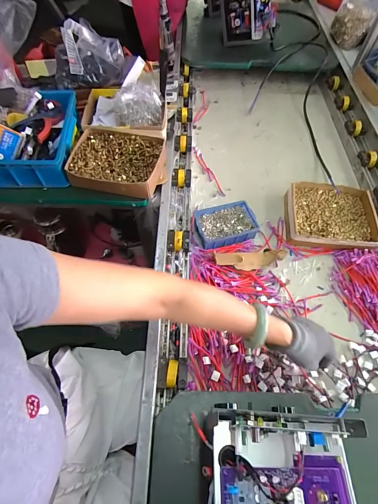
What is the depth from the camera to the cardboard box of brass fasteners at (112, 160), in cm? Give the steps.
Edges: (66, 162), (166, 180)
True size across the line of sight ≈ 26.1 cm
Apparent size = √((166 − 66)² + (180 − 162)²) = 102 px
Focal length ≈ 280 px
Distance from the camera = focal length × true size / apparent size = 280 × 26.1 / 102 = 71.6 cm
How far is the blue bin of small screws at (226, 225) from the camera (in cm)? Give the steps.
Edges: (195, 231), (255, 217)
True size across the line of sight ≈ 15.7 cm
Apparent size = √((255 − 195)² + (231 − 217)²) = 62 px
Distance from the camera = focal length × true size / apparent size = 280 × 15.7 / 62 = 70.9 cm
